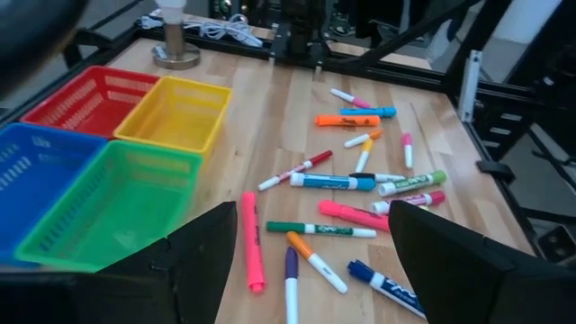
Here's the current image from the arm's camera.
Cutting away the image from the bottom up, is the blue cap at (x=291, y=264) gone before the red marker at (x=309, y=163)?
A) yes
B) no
A
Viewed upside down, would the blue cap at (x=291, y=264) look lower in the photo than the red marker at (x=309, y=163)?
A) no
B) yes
A
